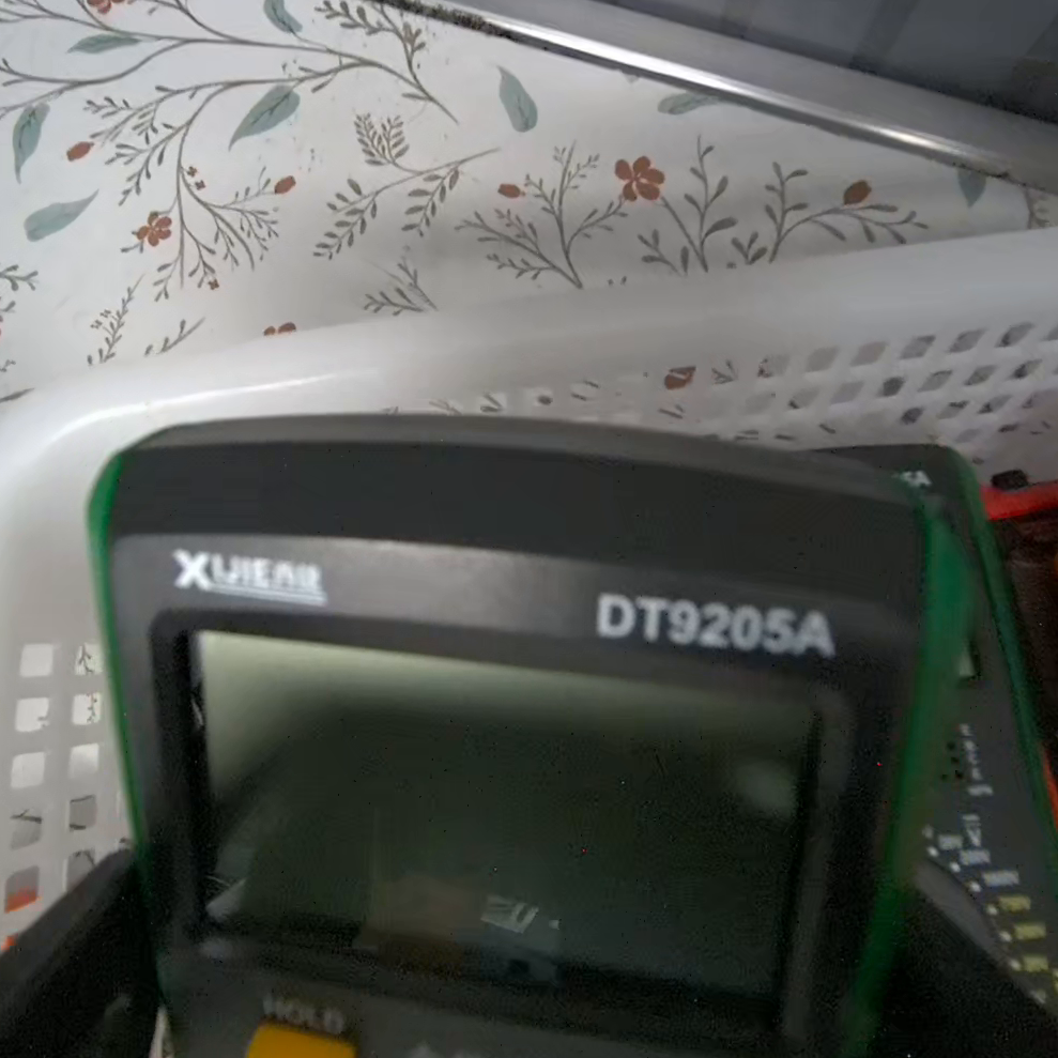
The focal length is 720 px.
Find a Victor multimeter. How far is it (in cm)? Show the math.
Pixel: (527, 686)
Opposite edges: (126, 775), (904, 775)
Apparent span = 904 − 126 = 778 px
Real span ≈ 8.0 cm
Distance = focal length × real span ÷ apparent span = 720 × 8.0 ÷ 778 = 7.4 cm
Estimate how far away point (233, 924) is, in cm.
8.3
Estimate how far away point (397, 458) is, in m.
0.070
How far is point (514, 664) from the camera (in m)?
0.069
